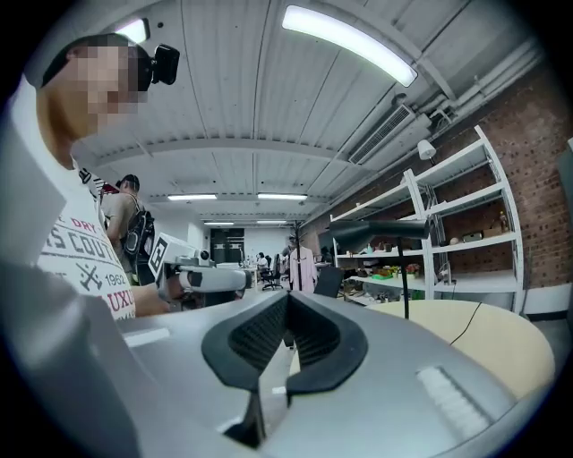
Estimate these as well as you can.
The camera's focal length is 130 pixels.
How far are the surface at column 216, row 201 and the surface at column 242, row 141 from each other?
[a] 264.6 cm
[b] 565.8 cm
a
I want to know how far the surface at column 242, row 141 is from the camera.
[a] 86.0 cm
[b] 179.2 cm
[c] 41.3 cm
b
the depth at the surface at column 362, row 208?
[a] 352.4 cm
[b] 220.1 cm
b
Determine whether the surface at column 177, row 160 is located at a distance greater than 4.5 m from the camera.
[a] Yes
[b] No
b
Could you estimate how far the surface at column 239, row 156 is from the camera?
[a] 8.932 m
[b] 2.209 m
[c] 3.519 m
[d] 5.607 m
b
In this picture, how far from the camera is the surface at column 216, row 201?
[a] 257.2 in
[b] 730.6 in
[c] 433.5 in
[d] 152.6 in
d
